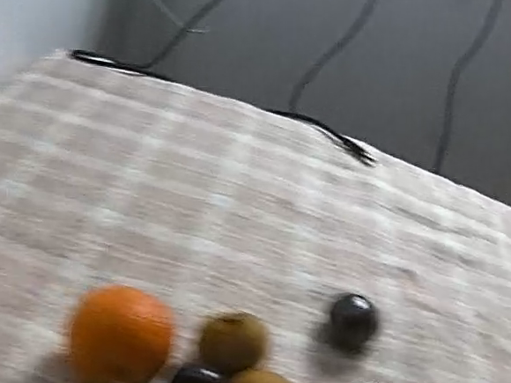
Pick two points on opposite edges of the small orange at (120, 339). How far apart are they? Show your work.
True size ≈ 3.5 cm
Endpoints: (68, 339), (172, 339)
Size in the image = 172 − 68 = 104 px
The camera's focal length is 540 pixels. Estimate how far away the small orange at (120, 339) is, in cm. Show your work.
Distance from the camera = focal length × true size / size in the image = 540 × 3.5 / 104 = 18.2 cm
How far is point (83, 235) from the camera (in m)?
0.233
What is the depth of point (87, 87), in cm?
33.1
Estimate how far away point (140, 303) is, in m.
0.176
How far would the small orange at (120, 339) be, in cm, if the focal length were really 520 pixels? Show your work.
Distance from the camera = focal length × true size / size in the image = 520 × 3.5 / 104 = 17.5 cm
